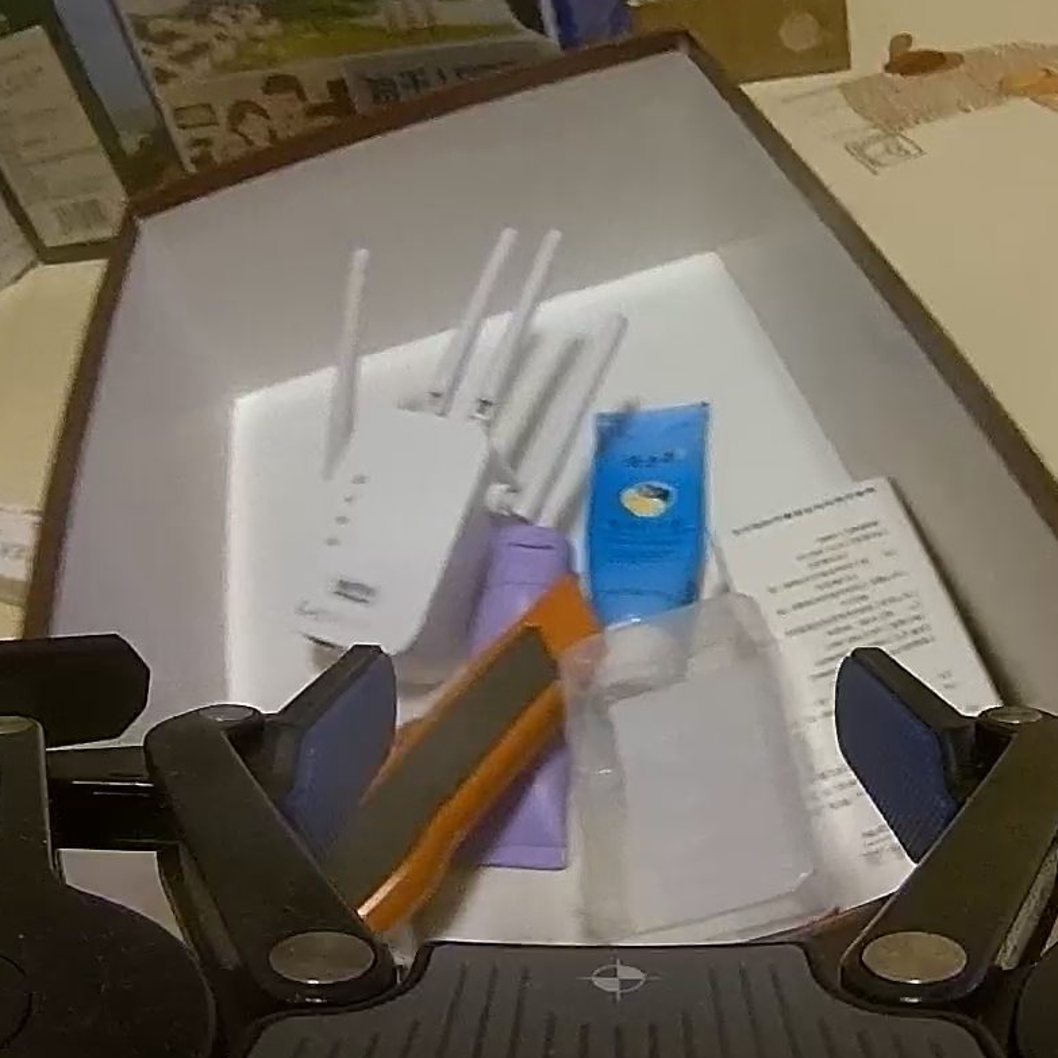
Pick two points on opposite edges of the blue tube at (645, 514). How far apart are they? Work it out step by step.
True size ≈ 4.1 cm
Edges: (588, 514), (704, 516)
Size in the image = √((704 − 588)² + (516 − 514)²) = 116 px
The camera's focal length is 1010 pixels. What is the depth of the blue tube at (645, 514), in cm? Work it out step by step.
Distance = focal length × true size ÷ size in the image = 1010 × 4.1 ÷ 116 = 35.7 cm
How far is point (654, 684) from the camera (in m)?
0.281
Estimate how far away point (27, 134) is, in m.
0.527
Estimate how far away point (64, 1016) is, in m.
0.046
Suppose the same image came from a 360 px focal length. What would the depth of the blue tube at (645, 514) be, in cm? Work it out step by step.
Distance = focal length × true size ÷ size in the image = 360 × 4.1 ÷ 116 = 12.7 cm
